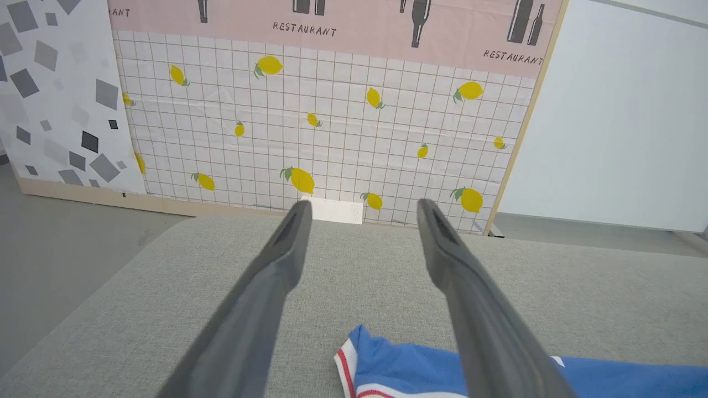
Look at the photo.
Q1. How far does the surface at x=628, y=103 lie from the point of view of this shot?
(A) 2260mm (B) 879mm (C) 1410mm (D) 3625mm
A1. B

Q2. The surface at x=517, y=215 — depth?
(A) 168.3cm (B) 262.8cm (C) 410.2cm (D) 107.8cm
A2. D

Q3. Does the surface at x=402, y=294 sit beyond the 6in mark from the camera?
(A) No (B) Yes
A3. B

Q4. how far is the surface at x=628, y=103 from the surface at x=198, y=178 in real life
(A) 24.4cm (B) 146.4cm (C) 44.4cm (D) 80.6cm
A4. B

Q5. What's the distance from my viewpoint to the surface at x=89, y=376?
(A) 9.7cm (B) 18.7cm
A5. B

